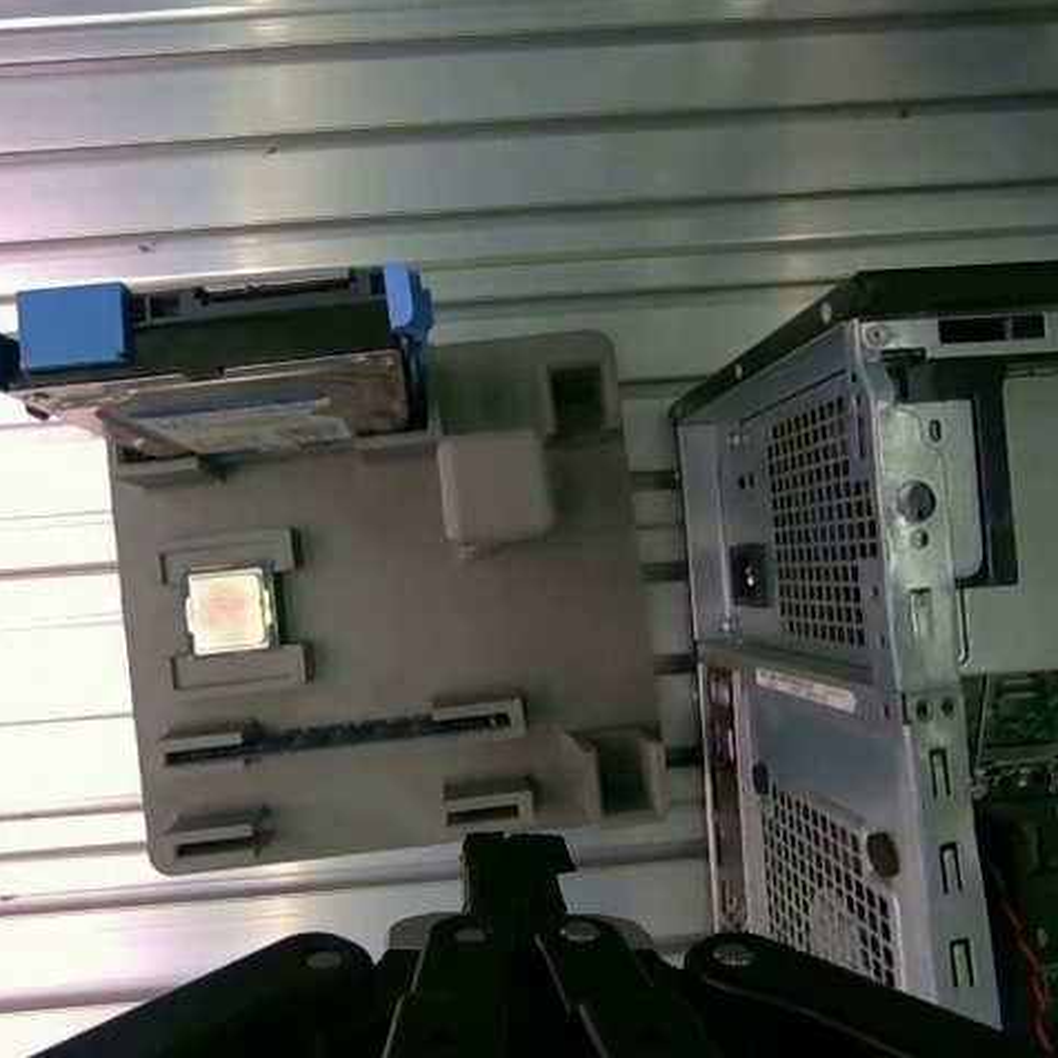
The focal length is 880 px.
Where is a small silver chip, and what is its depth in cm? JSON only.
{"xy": [227, 601], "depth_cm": 35.4}
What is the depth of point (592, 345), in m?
0.350
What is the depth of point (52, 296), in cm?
21.9
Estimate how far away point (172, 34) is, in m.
0.385
